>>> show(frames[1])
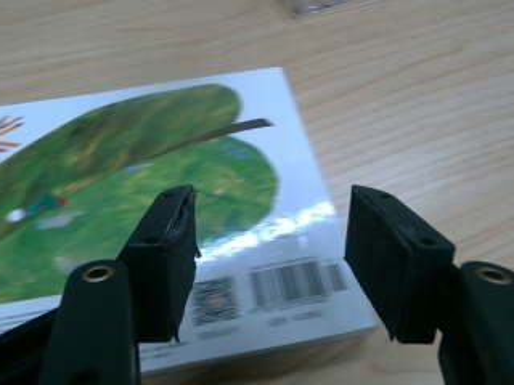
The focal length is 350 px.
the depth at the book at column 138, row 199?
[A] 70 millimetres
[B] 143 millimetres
B
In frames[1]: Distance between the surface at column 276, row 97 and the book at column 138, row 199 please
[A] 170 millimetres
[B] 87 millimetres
B
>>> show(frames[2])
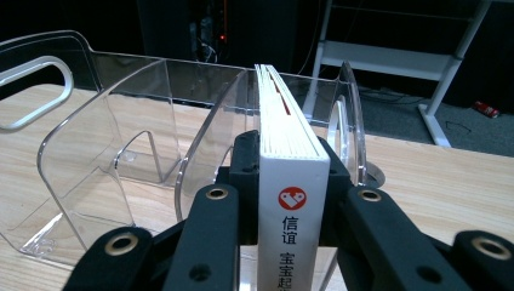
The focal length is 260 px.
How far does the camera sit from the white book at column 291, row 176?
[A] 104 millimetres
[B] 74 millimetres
B
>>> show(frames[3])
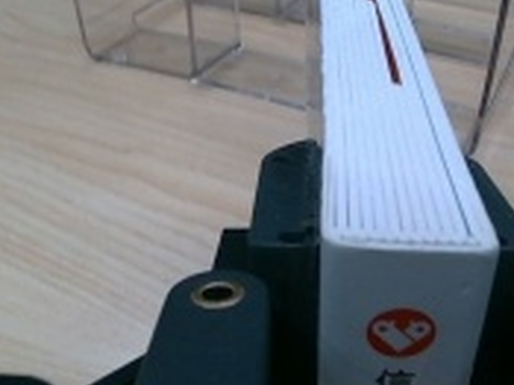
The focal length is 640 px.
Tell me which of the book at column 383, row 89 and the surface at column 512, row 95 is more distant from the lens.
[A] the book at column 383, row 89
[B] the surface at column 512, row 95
B
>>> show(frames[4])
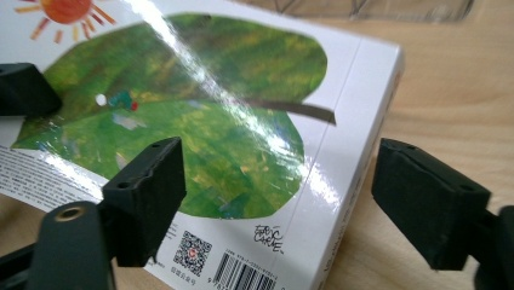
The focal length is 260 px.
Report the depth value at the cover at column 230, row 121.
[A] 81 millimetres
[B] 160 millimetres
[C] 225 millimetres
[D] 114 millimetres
D
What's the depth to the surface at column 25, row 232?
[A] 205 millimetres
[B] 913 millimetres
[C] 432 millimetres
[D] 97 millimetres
A
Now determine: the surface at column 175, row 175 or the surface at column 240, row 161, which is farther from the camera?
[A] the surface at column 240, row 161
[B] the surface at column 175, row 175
A
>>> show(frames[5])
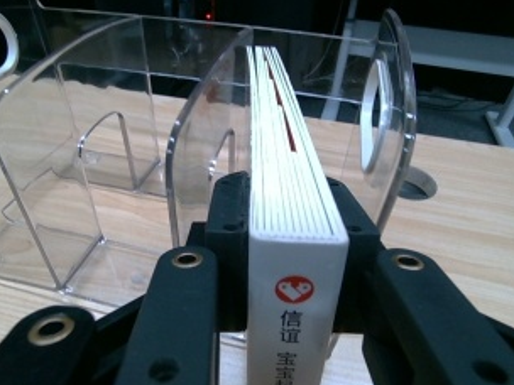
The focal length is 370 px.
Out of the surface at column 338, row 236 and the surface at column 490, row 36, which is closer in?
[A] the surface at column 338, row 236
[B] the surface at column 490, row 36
A
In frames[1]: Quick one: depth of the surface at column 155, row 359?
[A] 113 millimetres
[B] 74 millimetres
A
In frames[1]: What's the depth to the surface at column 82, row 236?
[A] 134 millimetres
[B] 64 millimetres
A
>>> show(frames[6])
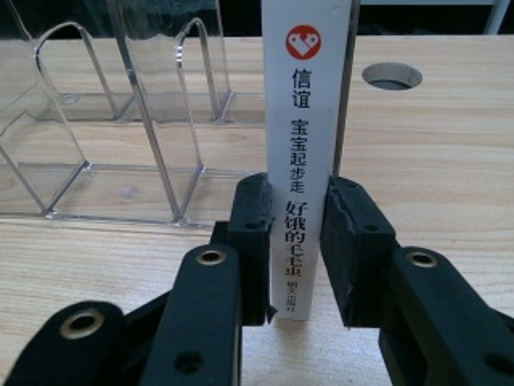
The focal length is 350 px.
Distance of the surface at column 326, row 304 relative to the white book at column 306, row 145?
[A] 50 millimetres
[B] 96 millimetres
B
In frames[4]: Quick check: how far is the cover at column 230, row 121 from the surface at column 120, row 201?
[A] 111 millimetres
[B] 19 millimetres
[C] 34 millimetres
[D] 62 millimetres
D
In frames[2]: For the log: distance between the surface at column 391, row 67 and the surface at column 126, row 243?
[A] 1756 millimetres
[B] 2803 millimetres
A
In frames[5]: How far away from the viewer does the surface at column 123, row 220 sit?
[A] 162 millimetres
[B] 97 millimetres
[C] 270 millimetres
C
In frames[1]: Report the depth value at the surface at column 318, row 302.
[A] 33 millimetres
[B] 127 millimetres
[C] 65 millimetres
B
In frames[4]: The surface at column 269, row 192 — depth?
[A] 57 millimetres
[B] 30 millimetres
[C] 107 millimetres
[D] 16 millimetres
C
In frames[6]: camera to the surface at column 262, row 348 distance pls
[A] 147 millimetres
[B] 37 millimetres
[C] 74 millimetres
A
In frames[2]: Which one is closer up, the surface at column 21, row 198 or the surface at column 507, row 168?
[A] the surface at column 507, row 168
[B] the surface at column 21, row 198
B
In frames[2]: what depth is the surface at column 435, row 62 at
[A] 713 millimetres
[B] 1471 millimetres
B
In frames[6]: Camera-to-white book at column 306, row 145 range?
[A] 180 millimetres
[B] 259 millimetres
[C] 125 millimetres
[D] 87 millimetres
D
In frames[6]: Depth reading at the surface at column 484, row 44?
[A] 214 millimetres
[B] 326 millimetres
B
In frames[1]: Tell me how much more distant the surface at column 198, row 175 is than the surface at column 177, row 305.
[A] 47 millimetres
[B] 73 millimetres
B
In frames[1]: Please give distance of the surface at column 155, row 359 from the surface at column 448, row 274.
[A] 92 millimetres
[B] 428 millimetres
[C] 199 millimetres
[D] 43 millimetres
A
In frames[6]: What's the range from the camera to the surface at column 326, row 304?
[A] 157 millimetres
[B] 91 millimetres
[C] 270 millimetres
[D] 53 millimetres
A
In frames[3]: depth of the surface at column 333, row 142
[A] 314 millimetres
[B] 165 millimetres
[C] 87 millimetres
C
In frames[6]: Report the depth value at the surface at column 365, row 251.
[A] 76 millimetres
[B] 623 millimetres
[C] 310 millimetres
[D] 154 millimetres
A
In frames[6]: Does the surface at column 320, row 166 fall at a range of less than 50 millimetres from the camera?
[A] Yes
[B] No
B
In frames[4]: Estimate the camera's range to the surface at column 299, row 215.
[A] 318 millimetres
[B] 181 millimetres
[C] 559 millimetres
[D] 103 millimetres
D
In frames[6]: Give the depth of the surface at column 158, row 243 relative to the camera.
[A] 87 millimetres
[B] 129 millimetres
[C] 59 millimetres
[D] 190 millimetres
D
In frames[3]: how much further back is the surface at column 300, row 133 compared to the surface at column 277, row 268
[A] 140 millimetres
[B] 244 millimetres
B
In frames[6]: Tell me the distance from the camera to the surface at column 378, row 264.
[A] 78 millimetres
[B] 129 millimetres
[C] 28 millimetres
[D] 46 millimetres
A
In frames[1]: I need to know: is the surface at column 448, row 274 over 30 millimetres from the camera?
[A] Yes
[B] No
A
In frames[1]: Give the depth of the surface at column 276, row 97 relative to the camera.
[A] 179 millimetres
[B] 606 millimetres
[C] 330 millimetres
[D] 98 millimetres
A
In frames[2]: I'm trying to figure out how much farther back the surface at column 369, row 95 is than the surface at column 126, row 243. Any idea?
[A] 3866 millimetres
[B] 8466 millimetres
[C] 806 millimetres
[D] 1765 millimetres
D
